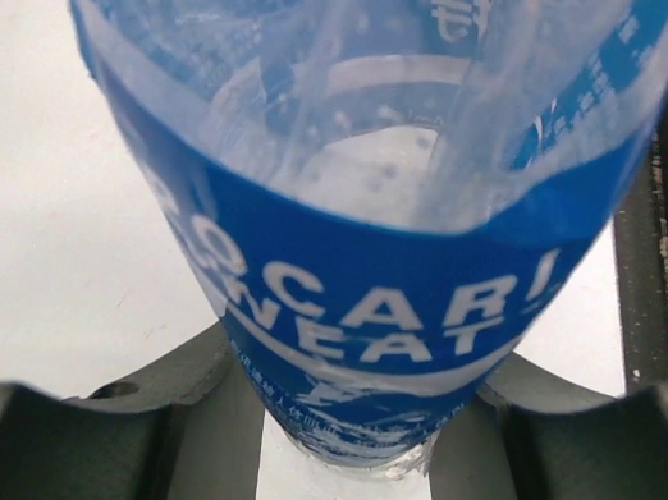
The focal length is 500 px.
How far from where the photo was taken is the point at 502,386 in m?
0.077

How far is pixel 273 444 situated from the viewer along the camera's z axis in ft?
0.883

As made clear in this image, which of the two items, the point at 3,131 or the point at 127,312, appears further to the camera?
the point at 3,131

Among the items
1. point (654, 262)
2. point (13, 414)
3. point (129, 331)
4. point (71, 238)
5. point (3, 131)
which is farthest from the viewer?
point (3, 131)

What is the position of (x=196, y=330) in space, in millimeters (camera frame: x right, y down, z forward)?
(-79, 46, 291)

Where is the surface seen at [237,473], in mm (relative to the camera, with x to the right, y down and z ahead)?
(-19, 43, 99)

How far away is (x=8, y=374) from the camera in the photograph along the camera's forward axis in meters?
0.314

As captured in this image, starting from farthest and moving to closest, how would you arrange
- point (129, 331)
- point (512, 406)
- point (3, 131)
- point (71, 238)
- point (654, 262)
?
point (3, 131) → point (71, 238) → point (129, 331) → point (654, 262) → point (512, 406)

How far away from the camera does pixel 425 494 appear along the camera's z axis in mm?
247

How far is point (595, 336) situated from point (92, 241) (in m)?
0.295

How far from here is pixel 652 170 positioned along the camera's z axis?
251 mm

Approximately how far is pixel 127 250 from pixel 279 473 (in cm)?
16.0

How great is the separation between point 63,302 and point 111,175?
0.084 meters

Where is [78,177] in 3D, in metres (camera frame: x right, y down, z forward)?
(-0.166, -0.048, 0.329)

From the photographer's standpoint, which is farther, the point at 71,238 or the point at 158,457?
the point at 71,238

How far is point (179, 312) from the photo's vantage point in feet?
0.969

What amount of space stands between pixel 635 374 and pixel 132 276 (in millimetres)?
280

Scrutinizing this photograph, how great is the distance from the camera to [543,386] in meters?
0.076

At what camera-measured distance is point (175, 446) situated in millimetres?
63

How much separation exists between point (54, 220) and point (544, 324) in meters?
0.303

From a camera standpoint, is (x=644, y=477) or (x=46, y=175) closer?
(x=644, y=477)

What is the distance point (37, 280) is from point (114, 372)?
3.25 inches

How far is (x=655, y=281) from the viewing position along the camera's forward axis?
24.2 cm
